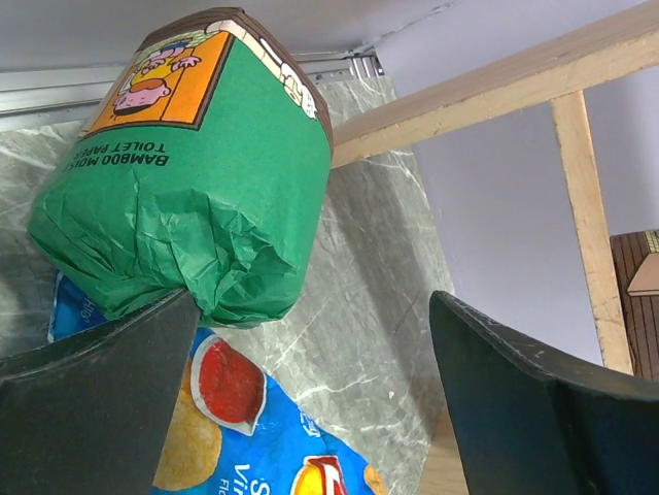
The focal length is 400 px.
### To reach the green roll seen at (191,185) in this image, which way should the blue snack bag seen at (241,438) go vertically?
up

### When the green roll seen at (191,185) is moved over to the blue snack bag seen at (241,438), does it end up farther from the camera or closer to it?
farther

### Looking at this shot, is the green roll seen at (191,185) on the left side of the fingertips? Return a boolean.
true

### Which horizontal direction in the frame should the gripper slide to get away from the blue snack bag seen at (241,438)?
right

